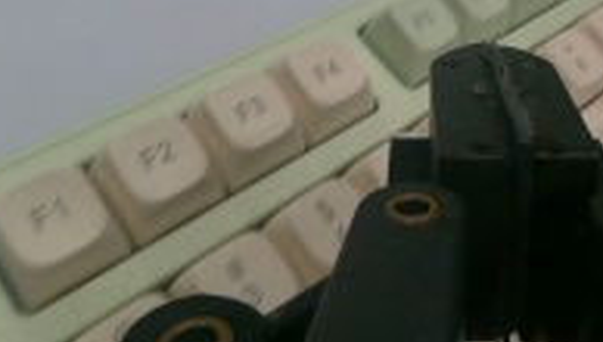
The image puts the spot at pixel (355, 172) at a depth of 127 mm.
Depth-wise, of the spot at pixel (331, 188) and the spot at pixel (340, 26), the nearer is the spot at pixel (331, 188).
The distance separating the spot at pixel (511, 268) and the spot at pixel (247, 125) is roughly 63 mm.
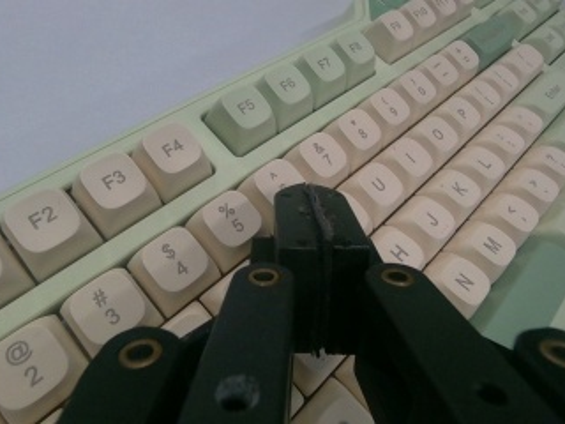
The image puts the spot at pixel (7, 311) at a depth of 82 mm.
Depth-wise, of the spot at pixel (403, 64) and the spot at pixel (53, 262), the nearer is the spot at pixel (53, 262).
The distance separating the spot at pixel (534, 105) and the spot at pixel (4, 366) is roughly 199 mm.
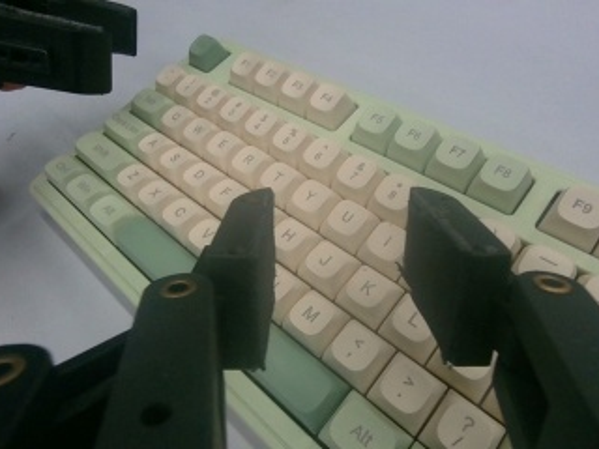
The image puts the spot at pixel (530, 216) at a depth of 140 mm.
Depth-wise, of the spot at pixel (58, 343) and the spot at pixel (380, 421), the nearer is the spot at pixel (380, 421).
The distance separating the spot at pixel (277, 116) and the spot at pixel (380, 421) is roughly 132 mm.
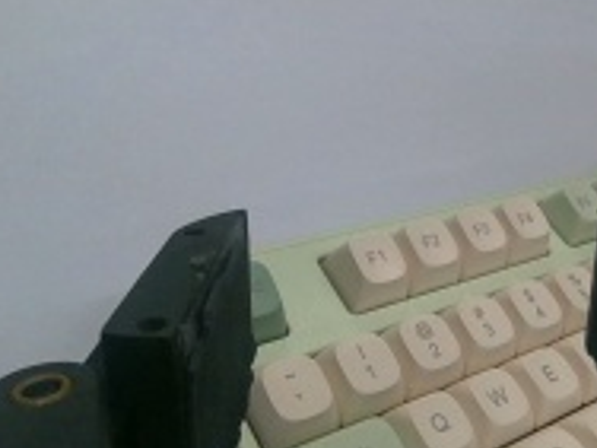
The image puts the spot at pixel (217, 1) at a depth of 345 mm.
Depth-wise, of the spot at pixel (179, 163) and the spot at pixel (363, 312), the nearer is the spot at pixel (363, 312).
The distance separating the spot at pixel (1, 74) and the spot at pixel (363, 312) is roughly 172 mm.
